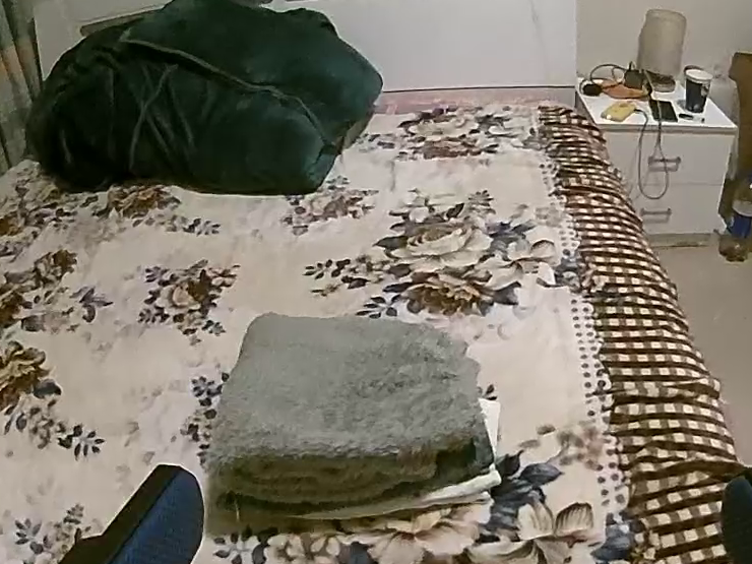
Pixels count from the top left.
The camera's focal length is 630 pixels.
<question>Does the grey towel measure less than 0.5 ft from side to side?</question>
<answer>nope</answer>
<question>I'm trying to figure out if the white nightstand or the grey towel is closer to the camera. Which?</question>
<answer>grey towel</answer>
